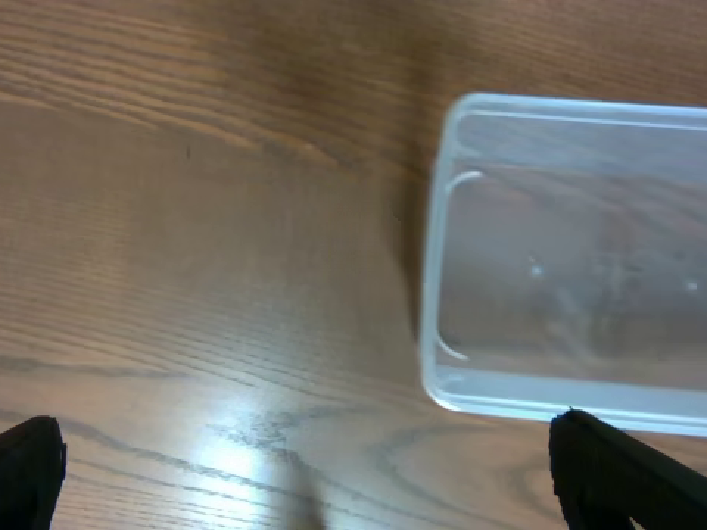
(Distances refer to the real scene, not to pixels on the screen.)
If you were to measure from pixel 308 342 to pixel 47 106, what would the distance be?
0.880 feet

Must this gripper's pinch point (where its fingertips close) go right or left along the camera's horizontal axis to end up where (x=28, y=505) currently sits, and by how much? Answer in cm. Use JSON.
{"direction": "left", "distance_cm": 5.1}

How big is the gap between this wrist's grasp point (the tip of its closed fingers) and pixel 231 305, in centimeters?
28.3

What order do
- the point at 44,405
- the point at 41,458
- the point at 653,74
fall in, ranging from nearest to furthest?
1. the point at 41,458
2. the point at 44,405
3. the point at 653,74

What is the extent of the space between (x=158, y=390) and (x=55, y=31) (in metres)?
0.285

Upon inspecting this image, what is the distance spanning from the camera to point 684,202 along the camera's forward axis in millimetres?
406

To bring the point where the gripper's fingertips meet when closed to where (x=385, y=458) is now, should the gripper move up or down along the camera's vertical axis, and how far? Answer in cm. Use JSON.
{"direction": "down", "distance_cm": 12.0}

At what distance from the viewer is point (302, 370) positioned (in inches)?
14.63

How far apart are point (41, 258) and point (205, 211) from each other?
0.424 feet

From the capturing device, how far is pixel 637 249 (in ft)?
1.319

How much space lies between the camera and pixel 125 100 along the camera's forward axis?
1.160 ft

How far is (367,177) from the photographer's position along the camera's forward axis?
37.6 centimetres

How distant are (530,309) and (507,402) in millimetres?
77

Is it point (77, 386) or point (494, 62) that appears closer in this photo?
point (77, 386)

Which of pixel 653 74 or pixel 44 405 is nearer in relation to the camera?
pixel 44 405

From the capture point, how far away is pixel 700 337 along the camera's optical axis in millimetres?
410

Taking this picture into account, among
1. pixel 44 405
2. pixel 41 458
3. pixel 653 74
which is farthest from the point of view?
pixel 653 74

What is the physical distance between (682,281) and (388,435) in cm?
27.2

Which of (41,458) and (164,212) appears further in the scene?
(164,212)

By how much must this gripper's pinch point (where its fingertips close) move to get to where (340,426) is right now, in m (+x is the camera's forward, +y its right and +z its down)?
(0.281, -0.003, 0.093)

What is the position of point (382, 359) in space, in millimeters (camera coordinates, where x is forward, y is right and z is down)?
(379, 22, 75)

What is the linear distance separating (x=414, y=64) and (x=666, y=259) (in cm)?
26.0

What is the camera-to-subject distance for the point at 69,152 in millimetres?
349

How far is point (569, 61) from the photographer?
0.393 metres

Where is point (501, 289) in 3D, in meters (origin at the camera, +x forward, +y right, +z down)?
(0.389, 0.117, 0.019)

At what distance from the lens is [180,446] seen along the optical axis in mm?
362

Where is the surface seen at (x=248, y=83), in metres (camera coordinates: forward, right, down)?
(0.364, -0.082, -0.140)
